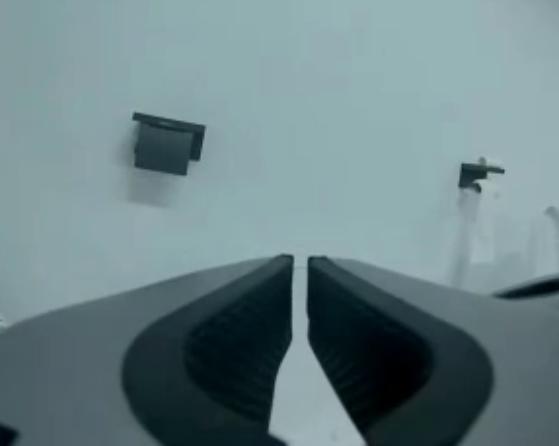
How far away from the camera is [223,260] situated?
880 millimetres

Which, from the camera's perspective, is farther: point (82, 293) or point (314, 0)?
point (82, 293)

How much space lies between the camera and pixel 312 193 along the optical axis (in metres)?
0.894

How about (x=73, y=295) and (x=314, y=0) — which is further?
(x=73, y=295)

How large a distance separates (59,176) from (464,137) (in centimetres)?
138.3

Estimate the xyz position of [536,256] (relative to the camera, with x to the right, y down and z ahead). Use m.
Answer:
(1.036, 0.216, 1.022)

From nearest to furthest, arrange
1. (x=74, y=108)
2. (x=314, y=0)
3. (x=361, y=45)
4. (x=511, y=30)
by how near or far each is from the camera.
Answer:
(x=74, y=108)
(x=314, y=0)
(x=361, y=45)
(x=511, y=30)

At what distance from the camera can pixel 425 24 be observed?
2.750 feet

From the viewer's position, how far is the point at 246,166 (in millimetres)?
820

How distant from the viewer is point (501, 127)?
1061mm

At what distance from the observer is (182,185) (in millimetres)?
792

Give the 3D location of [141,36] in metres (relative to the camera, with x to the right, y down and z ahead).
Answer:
(-0.391, -0.479, 0.643)

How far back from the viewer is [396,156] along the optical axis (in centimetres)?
94.0

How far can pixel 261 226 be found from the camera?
0.882 m

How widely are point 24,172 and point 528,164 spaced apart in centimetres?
199.3

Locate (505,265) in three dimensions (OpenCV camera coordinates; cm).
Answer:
(107.3, 28.0, 127.1)

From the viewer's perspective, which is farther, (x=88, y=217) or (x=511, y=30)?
(x=511, y=30)

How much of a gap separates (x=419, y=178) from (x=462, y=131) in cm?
28.6

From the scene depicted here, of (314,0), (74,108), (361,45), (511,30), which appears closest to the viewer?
(74,108)

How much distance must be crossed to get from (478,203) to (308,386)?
962mm

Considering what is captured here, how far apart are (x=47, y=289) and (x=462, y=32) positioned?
172.4 cm

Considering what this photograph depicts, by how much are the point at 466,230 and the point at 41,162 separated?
4.896 ft

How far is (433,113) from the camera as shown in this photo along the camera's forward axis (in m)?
0.940
